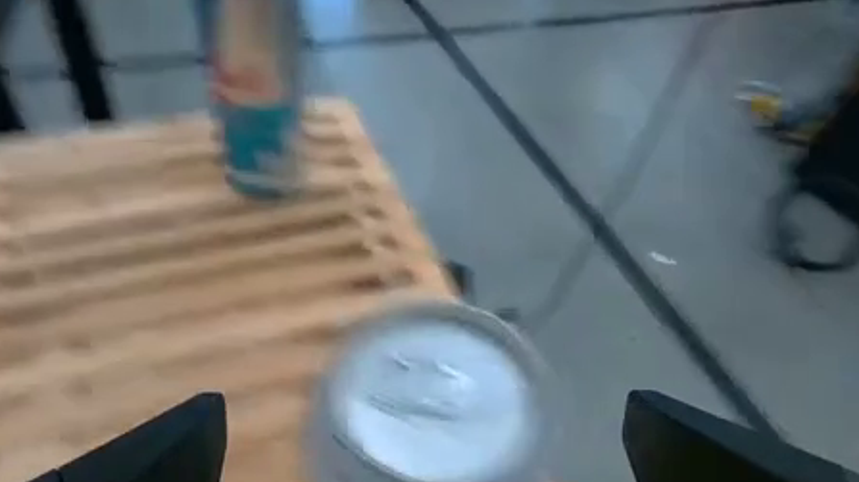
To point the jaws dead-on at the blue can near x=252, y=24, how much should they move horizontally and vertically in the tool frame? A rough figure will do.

70 millimetres to the left / 78 millimetres up.

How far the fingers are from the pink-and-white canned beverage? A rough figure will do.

38 millimetres.

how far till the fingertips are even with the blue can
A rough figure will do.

235 millimetres.

